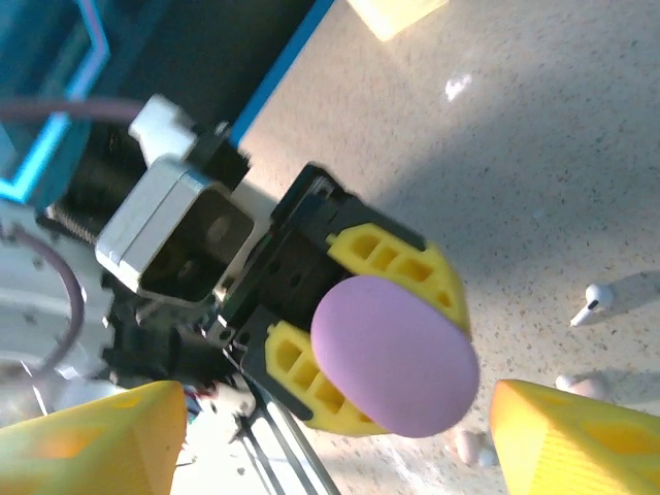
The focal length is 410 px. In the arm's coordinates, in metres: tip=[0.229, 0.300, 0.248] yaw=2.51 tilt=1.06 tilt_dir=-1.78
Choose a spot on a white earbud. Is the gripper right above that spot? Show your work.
White earbud: pixel (599, 296)
Where the gripper would land: (422, 414)
Error right in the picture ≈ 0.051 m
Error up in the picture ≈ 0.079 m
Picture right, in the arm's axes = (cos(yaw), sin(yaw)) = (cos(2.51), sin(2.51)) = (-0.807, 0.590)
Picture up, in the arm's axes = (-sin(yaw), cos(yaw)) = (-0.590, -0.807)
Move = error right × picture right + error up × picture up = 0.051 × (-0.807, 0.590) + 0.079 × (-0.590, -0.807) = (-0.088, -0.034) m
Goal = tip + move = (0.229, 0.300) + (-0.088, -0.034) = (0.141, 0.266) m
Length of the move = √((-0.088)² + (-0.034)²) = 0.094 m
Lined up (within 0.02 m)? 0.094 ≥ 0.02, so no
